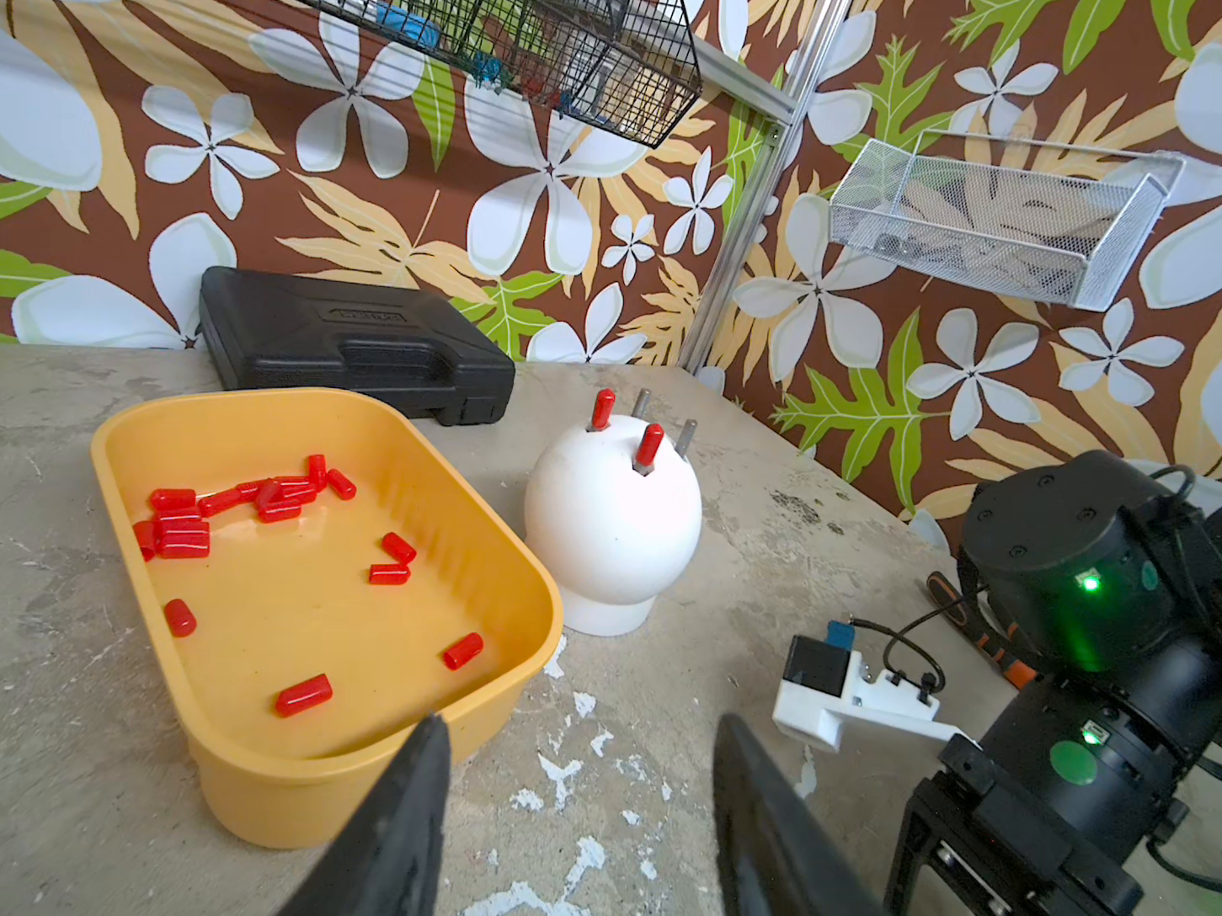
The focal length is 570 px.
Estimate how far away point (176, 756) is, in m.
0.23
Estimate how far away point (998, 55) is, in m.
0.66
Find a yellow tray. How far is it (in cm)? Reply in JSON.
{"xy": [291, 613], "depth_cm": 30.4}
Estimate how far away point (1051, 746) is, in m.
0.24
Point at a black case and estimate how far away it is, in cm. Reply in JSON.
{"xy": [381, 343], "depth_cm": 48.6}
